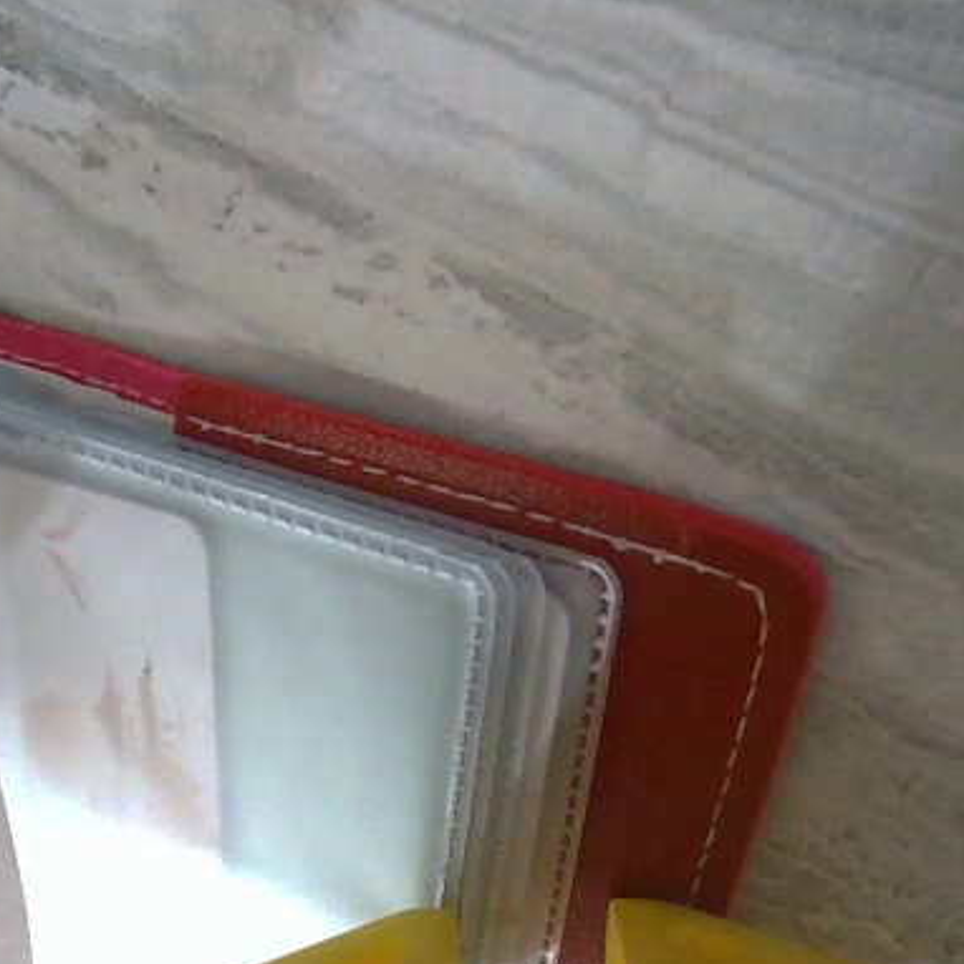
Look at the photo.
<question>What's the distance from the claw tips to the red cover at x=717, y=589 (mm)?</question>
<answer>41mm, roughly.</answer>
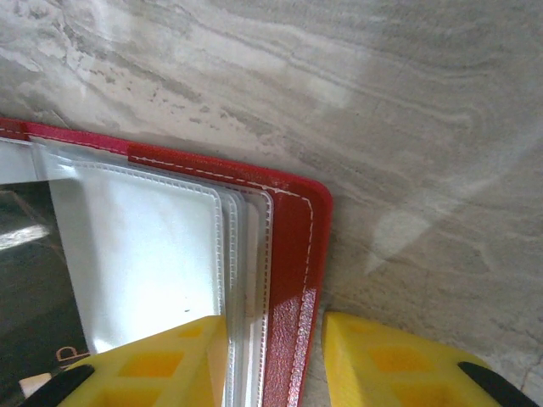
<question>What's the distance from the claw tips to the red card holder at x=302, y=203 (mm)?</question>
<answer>40mm, roughly.</answer>
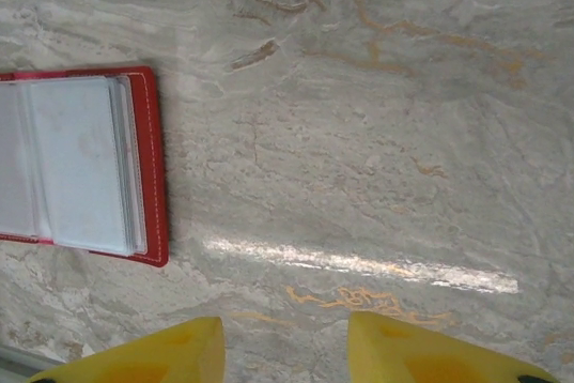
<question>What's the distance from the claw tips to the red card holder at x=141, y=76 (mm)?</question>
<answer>155mm, roughly.</answer>
